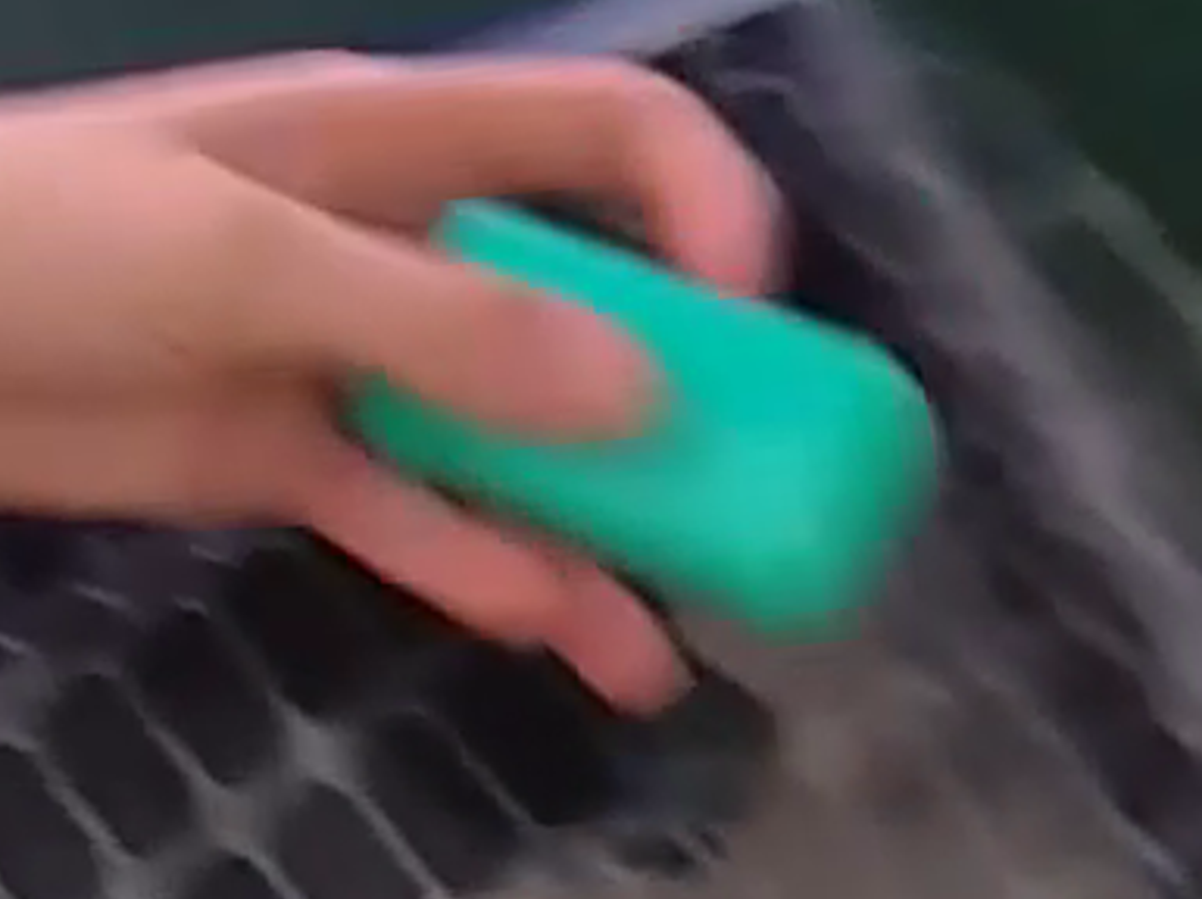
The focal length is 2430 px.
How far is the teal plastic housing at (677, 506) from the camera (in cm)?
30.0
